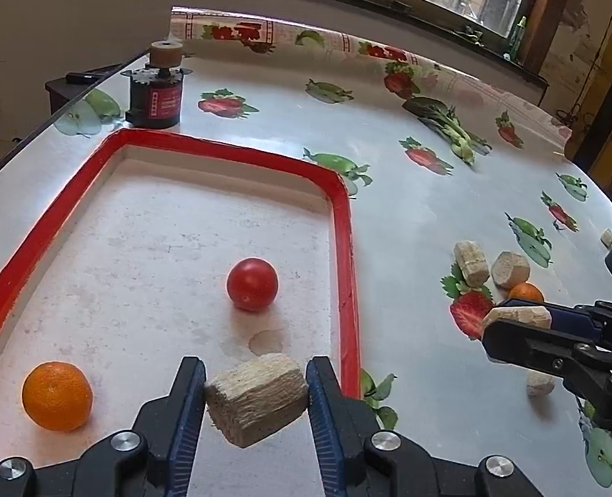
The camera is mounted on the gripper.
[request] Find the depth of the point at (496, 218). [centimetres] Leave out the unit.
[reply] 43.8
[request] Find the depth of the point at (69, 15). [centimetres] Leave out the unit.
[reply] 112.6
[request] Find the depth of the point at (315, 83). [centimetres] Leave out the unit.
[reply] 60.3
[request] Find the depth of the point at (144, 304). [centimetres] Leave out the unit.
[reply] 22.1
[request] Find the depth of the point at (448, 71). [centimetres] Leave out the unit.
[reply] 64.7
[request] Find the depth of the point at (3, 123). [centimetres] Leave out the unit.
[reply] 140.7
